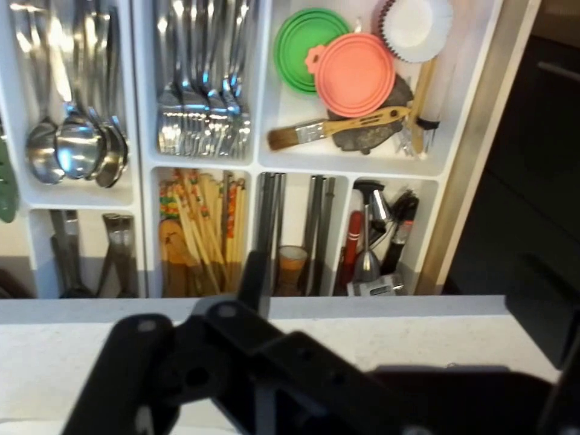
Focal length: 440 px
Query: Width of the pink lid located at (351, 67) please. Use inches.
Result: 3.6 inches
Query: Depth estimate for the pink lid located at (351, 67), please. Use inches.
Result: 19.6 inches
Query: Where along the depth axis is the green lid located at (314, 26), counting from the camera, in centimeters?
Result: 48.4 centimeters
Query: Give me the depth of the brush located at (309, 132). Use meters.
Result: 0.531 meters
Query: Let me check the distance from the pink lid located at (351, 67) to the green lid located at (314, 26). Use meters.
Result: 0.060 meters
